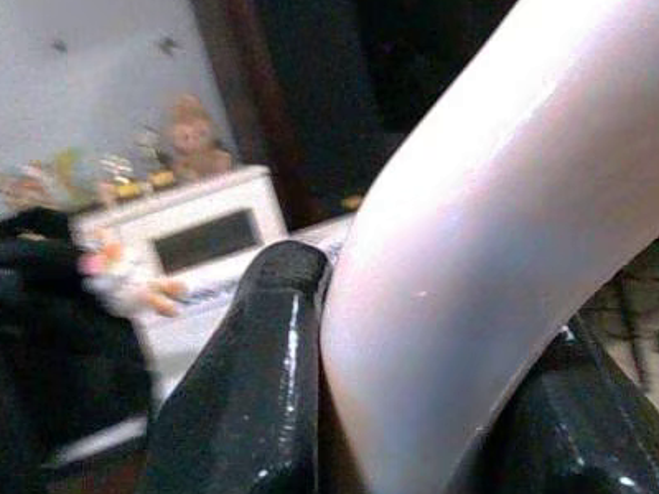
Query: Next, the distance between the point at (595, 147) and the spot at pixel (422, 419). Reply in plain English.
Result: Just about 3.0 centimetres.
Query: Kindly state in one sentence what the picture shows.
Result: The picture shows a close view of a glossy, pale, curved object between two black gripper fingers, with a blurred indoor room behind.
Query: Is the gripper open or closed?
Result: Open, with its fingers apart
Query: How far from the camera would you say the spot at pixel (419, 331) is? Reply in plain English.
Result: About 6.3 centimetres.
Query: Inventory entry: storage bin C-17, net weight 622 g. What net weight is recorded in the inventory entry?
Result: 622 g
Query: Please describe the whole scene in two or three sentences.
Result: A smooth, glossy, pale object extends from the upper right down between two shiny black gripper fingers. Behind it, a blurred white piece of furniture or equipment with a dark rectangular panel has what appear to be soft toys and other small items on and beside it. Dark areas and a pale wall fill much of the remaining background.
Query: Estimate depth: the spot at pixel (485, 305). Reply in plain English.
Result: Roughly 6.1 centimetres.
